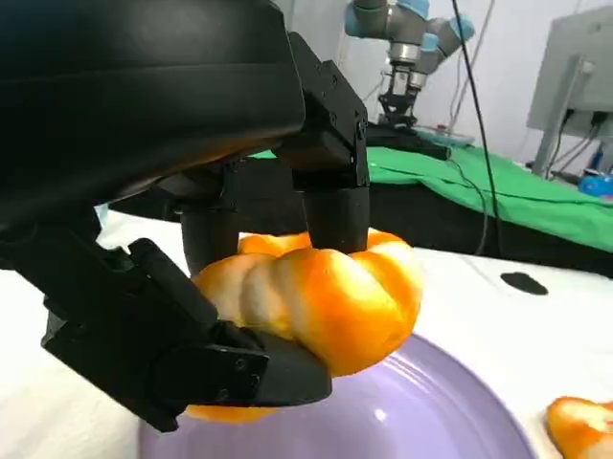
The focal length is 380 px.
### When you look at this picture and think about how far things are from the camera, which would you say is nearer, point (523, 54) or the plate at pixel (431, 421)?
The plate at pixel (431, 421)

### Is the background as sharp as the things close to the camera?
No, the background looks blurrier than the things close to the camera.

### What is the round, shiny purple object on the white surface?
It looks like a plate.

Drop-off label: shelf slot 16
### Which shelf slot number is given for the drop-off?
The drop-off is shelf slot 16.

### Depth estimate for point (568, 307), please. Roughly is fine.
About 0.43 meters

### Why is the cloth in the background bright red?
The cloth in the background is green, not red.

